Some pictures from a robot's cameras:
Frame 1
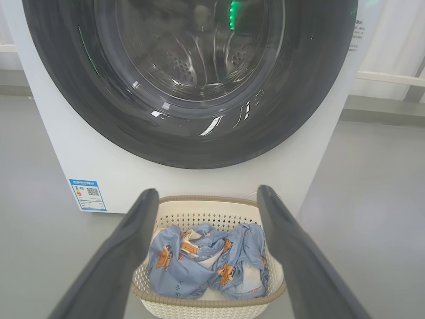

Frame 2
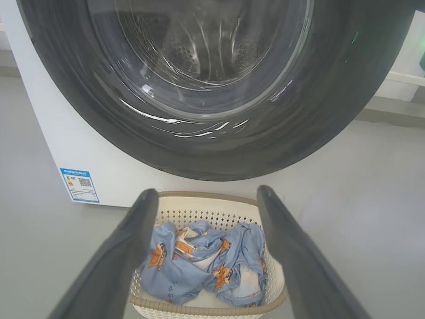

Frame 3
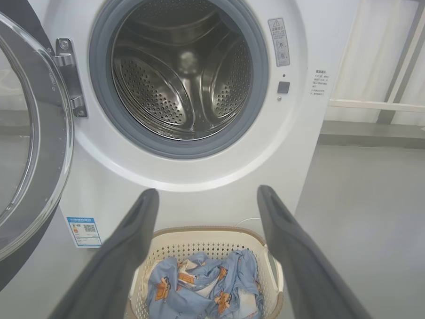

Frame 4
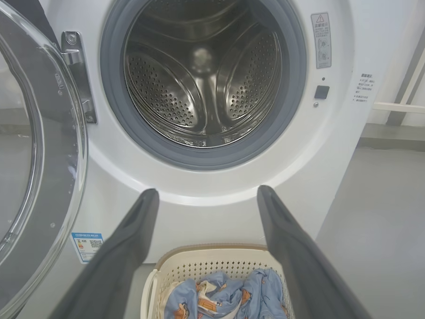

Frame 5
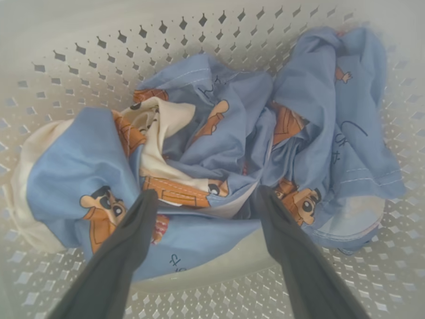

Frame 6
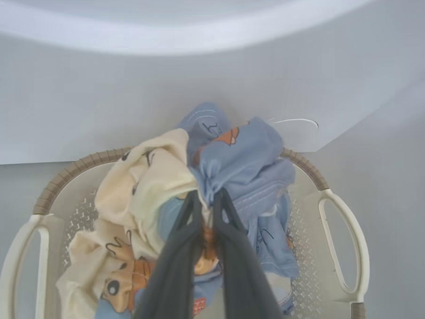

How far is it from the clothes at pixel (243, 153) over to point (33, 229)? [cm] about 18.4 centimeters
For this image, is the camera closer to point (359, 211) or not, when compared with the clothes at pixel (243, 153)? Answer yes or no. no
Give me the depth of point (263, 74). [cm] about 20.7 centimeters
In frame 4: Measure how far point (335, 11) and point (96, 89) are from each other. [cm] about 38.4 centimeters
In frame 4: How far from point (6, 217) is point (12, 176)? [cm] about 4.5 centimeters
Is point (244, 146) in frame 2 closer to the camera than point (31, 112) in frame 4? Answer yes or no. no
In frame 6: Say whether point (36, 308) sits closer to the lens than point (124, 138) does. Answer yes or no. yes
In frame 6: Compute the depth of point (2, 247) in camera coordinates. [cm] about 28.4 centimeters
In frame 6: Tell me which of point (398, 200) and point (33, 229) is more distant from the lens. point (398, 200)
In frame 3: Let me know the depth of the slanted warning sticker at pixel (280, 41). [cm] about 42.0 centimeters
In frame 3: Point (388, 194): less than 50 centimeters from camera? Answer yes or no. no
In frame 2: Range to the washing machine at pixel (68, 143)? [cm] about 47.0 centimeters
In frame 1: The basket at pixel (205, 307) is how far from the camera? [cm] about 33.6 centimeters
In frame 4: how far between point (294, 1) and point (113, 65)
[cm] about 28.3 centimeters
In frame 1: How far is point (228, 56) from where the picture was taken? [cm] about 43.1 centimeters
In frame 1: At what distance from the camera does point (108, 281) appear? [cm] about 6.5 centimeters
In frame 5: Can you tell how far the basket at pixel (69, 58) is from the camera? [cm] about 13.9 centimeters
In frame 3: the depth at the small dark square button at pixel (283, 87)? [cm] about 45.8 centimeters
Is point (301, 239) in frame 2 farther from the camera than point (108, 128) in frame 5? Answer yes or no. no
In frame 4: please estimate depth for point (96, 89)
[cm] about 37.5 centimeters
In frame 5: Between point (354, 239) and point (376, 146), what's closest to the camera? point (376, 146)
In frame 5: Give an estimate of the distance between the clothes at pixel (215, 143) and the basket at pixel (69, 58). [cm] about 10.1 centimeters
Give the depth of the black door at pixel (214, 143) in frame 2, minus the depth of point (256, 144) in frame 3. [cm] -9.4 centimeters
